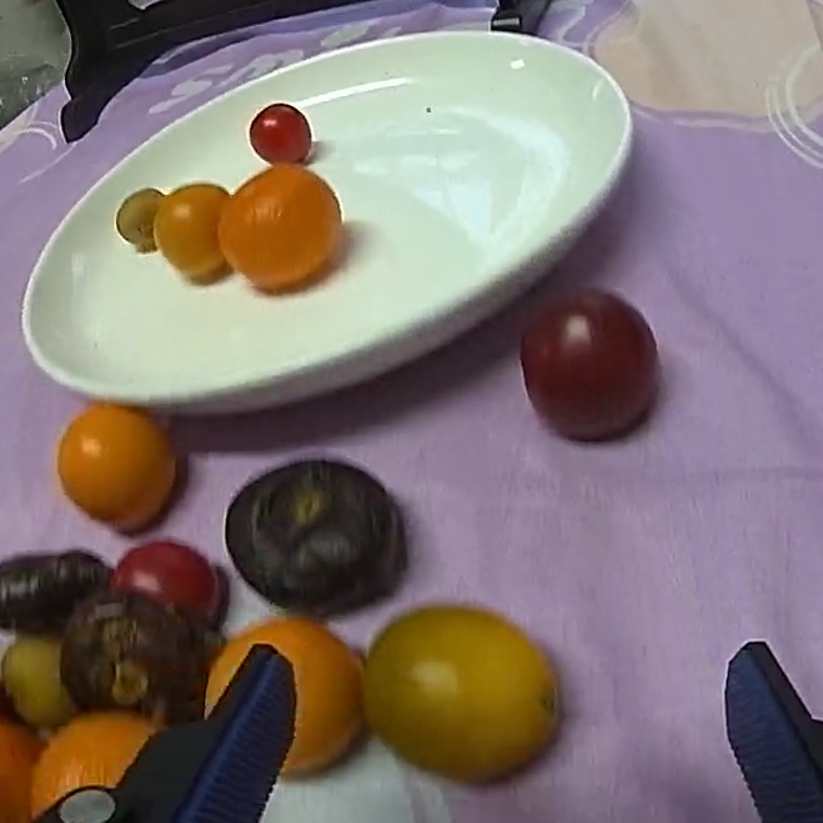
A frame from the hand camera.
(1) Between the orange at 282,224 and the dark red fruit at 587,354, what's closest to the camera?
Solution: The dark red fruit
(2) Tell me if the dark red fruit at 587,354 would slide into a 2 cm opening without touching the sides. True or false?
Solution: False
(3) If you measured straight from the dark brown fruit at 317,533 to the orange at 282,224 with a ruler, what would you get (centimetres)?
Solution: 12.5 cm
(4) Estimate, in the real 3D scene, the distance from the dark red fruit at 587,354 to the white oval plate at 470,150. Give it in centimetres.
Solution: 16.5 cm
